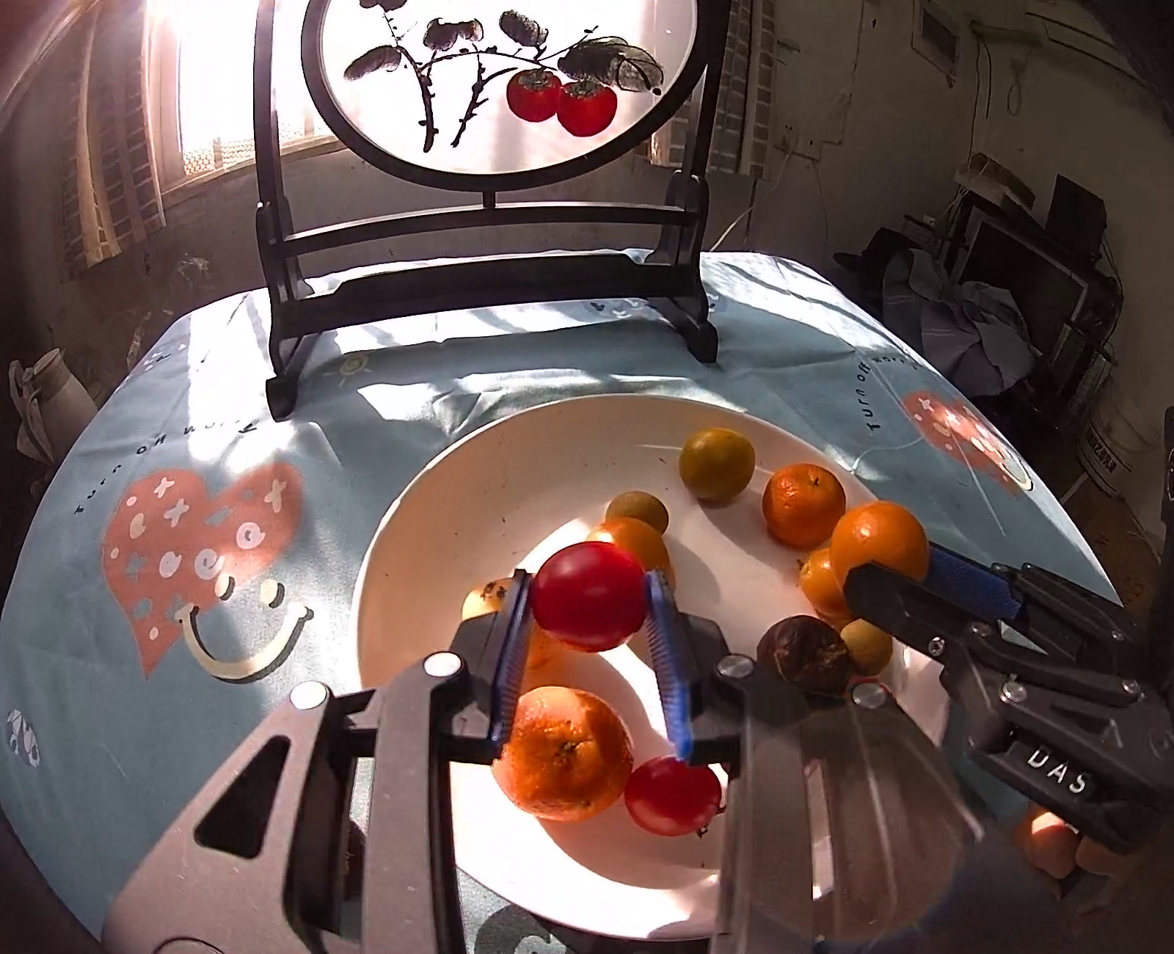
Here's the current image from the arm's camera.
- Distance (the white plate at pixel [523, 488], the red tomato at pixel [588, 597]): 5.0 inches
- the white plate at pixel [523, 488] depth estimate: 8.9 inches
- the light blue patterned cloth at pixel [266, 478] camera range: 8.6 inches
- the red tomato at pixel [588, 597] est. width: 1.1 inches
